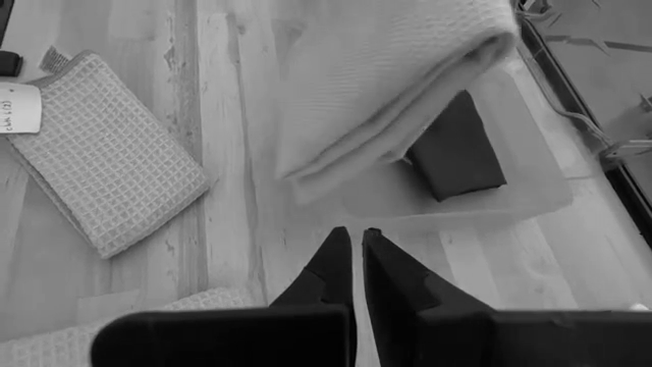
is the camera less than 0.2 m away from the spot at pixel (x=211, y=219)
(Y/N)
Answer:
N.
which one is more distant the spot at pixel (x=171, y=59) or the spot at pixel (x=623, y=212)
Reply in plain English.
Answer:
Probably the spot at pixel (x=623, y=212).
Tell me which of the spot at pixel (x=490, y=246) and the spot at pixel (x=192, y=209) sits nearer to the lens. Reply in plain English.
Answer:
The spot at pixel (x=192, y=209) sits closer.
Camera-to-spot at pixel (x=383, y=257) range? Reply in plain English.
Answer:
Depth: 0.082 m.
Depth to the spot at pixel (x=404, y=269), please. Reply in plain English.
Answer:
The camera is 0.075 m from the spot at pixel (x=404, y=269).
